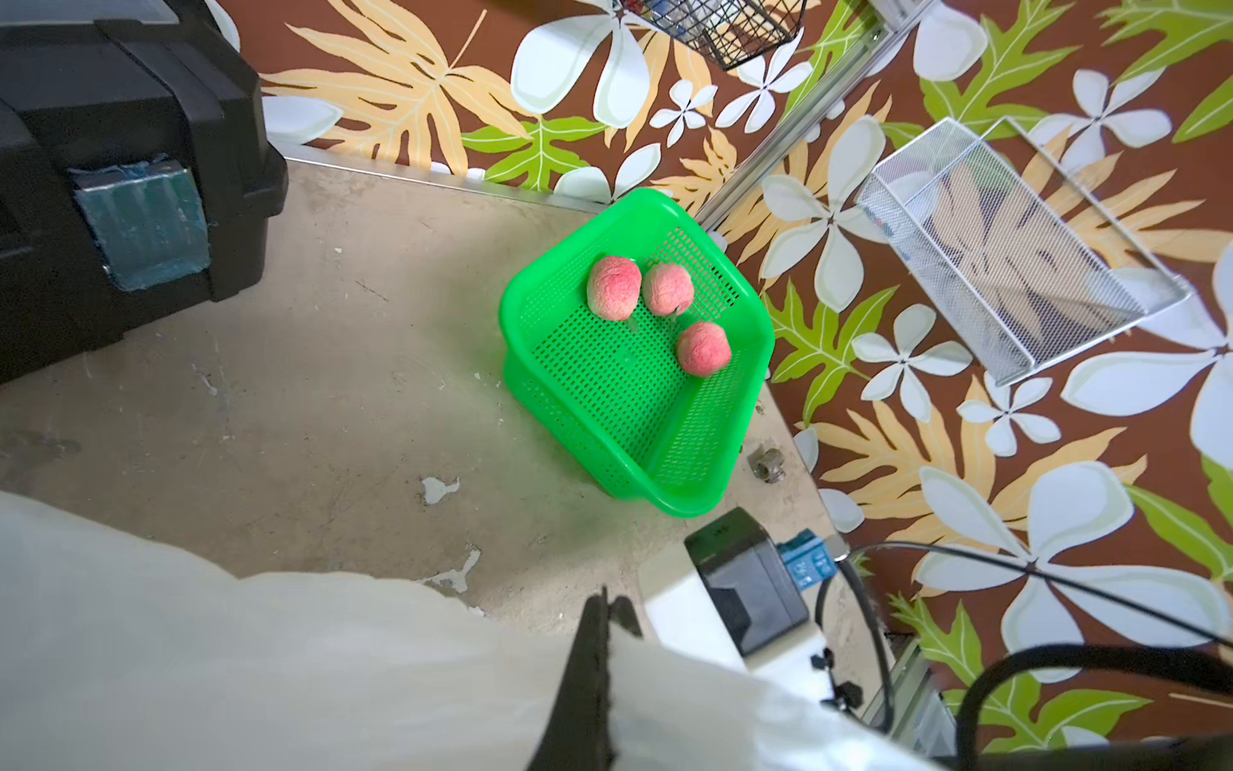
The true width of the green basket seen at (652, 426) is 0.264 metres.
The range from the camera to the green basket seen at (652, 426) is 0.521 metres.
